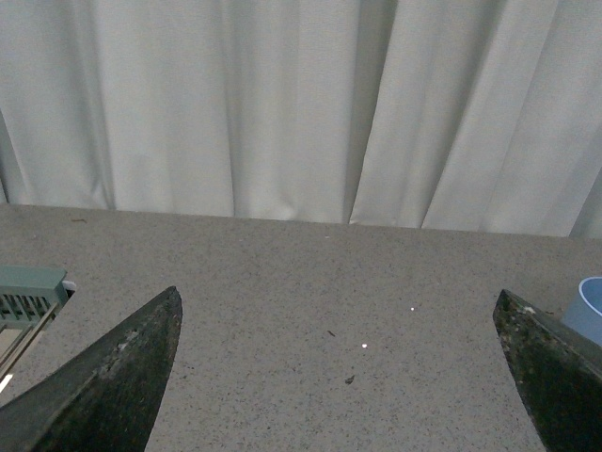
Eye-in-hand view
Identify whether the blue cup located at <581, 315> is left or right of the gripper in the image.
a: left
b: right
b: right

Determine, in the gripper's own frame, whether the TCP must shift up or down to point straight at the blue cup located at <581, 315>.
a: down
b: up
a: down

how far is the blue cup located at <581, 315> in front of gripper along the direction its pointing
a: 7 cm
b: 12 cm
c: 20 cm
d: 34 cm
c: 20 cm

